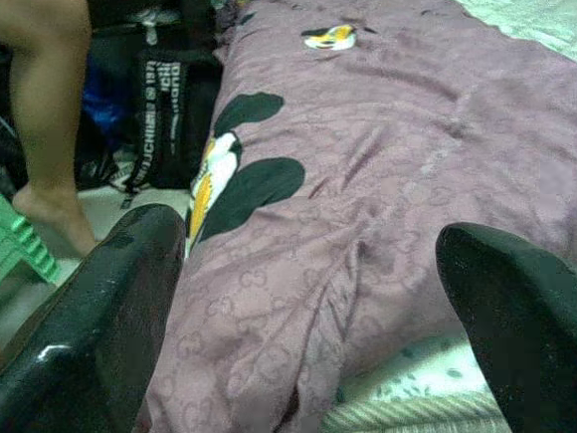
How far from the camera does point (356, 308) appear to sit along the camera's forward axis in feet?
0.624

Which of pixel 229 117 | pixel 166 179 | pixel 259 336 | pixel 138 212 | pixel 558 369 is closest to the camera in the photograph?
pixel 558 369

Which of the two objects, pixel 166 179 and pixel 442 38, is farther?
pixel 166 179

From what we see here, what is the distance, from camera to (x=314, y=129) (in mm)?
387

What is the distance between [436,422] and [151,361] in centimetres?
17.0

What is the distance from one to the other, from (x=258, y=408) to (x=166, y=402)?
0.168 ft

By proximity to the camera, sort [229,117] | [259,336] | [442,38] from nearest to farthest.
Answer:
[259,336]
[229,117]
[442,38]

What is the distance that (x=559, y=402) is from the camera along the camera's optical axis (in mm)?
62

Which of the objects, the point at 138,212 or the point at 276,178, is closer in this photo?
the point at 138,212

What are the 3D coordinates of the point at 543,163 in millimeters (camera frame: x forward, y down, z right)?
(250, -33, 159)

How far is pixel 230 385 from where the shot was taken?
17.9 centimetres

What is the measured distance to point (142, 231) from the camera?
0.268ft

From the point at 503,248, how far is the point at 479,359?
27mm

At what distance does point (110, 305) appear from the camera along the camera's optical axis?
0.202ft

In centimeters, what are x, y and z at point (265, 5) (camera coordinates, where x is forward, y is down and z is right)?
(90.2, -47.7, -5.3)

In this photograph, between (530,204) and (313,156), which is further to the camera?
(313,156)

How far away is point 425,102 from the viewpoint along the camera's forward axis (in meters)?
0.413

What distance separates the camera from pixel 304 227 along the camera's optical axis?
0.269m

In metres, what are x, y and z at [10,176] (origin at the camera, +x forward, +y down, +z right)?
(1.122, -0.112, -0.777)

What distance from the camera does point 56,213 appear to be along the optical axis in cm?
81.8

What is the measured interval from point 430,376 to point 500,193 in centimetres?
10.7

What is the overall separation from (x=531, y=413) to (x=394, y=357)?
15.5 cm

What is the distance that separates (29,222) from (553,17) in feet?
3.617
